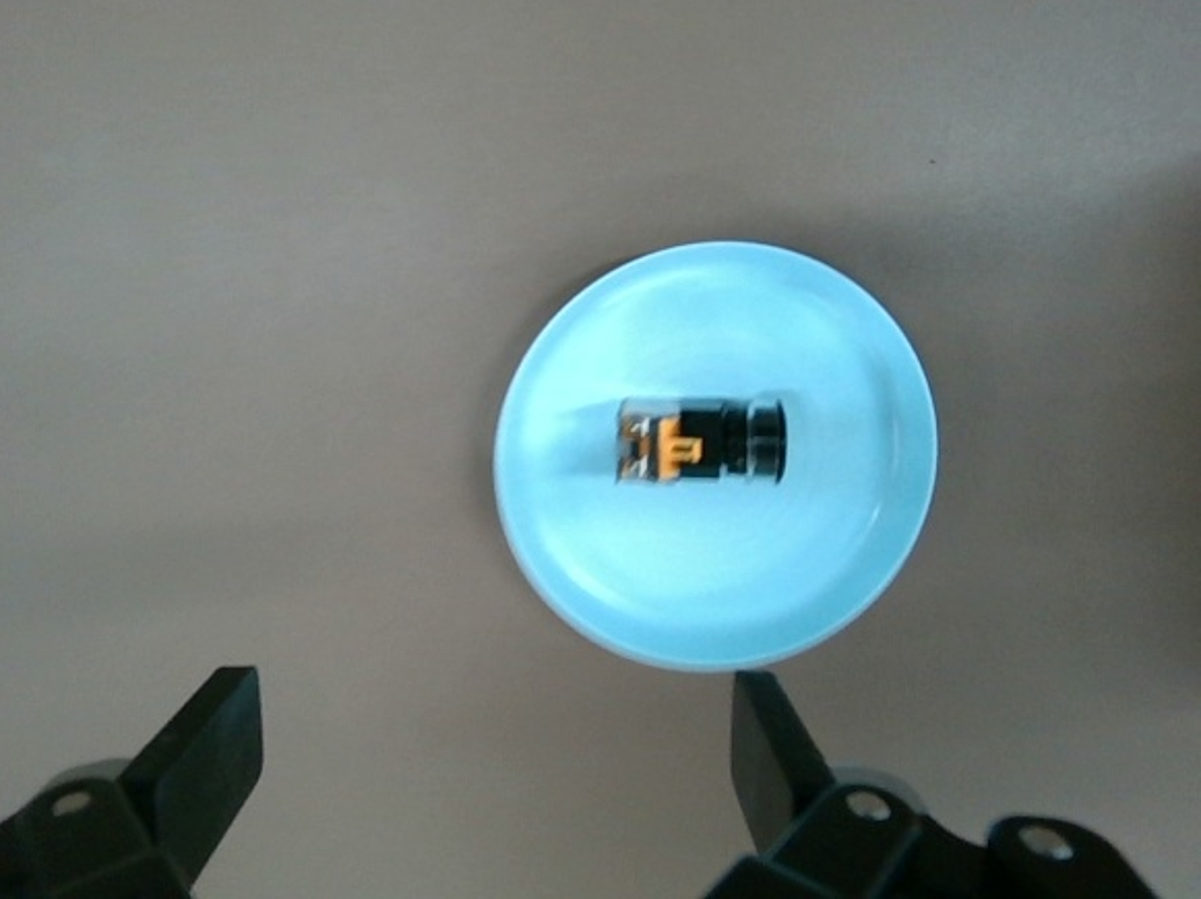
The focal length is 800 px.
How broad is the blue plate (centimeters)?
Around 18.6 cm
